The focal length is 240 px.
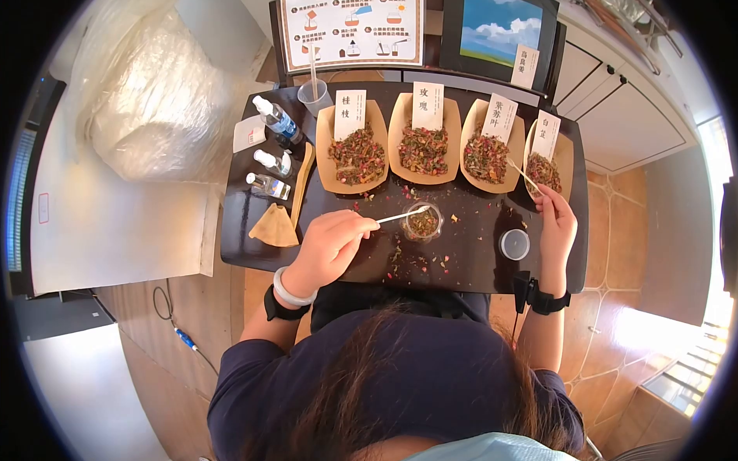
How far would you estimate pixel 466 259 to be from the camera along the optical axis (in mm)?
387

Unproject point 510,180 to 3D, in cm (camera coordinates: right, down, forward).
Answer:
(24.7, -9.0, 36.0)

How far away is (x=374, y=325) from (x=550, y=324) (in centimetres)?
27.7

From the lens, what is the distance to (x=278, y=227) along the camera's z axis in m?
0.414

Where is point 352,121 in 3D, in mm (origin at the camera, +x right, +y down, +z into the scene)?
(-31, -199, 402)

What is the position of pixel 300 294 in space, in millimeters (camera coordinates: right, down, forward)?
(-87, 80, 288)

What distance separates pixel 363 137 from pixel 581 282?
0.547 m

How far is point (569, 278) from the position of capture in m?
0.367

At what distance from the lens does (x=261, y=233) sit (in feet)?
1.383

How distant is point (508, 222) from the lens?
460 millimetres

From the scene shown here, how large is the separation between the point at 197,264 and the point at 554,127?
1680mm

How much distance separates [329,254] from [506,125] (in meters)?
0.391

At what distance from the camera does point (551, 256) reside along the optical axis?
0.265 metres

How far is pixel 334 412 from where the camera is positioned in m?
0.139

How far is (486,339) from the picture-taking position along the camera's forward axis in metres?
0.217

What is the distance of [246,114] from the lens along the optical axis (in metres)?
0.459

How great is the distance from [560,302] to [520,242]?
147mm

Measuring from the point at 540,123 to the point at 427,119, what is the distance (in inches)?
9.08
